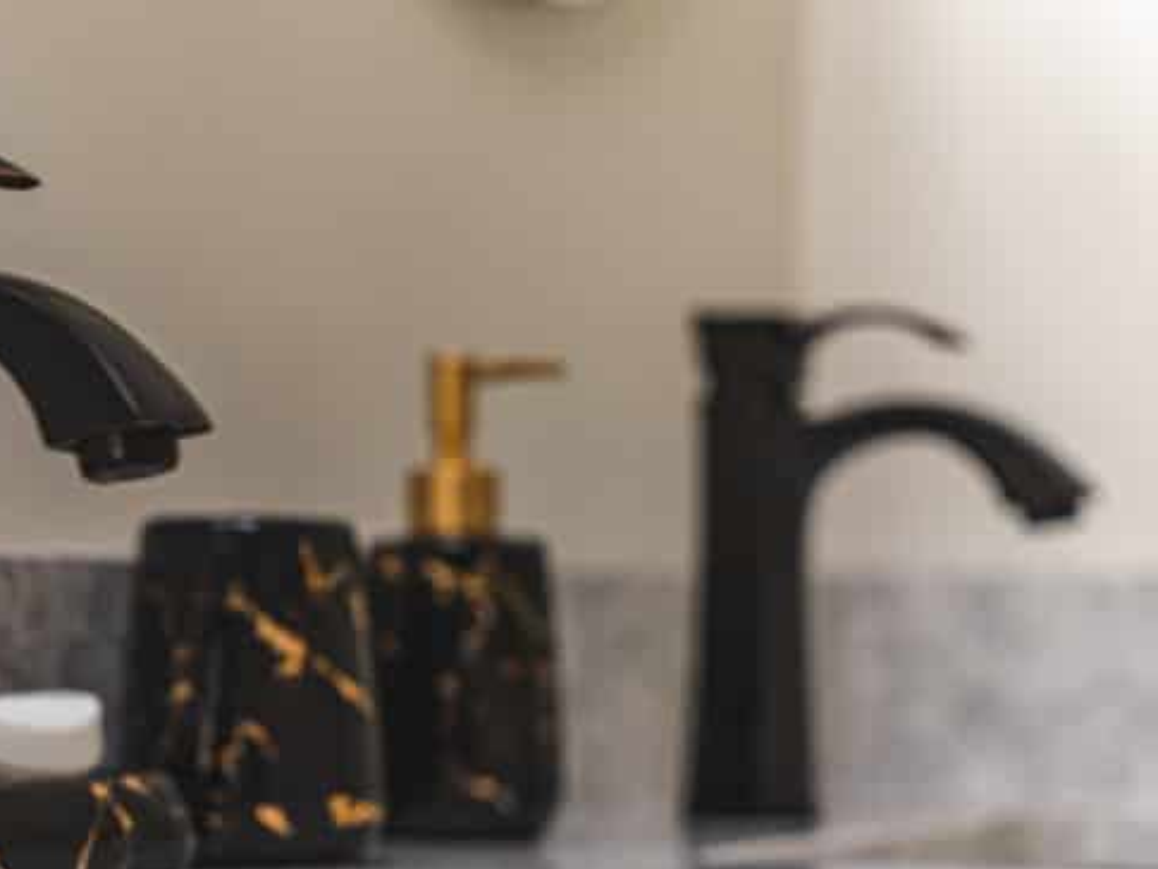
For the soap dispenser at (466, 636), the width is 0.06 m.
The width of the black and gold cup at (259, 686) is 0.08 m.
The segment joining the soap dispenser at (466, 636) and the black and gold soap dish at (5, 836) has a length of 0.31 m.
Comparing the gold pump nozzle at (452, 430) and the soap dispenser at (466, 636), the one that measures more along its longest axis is the soap dispenser.
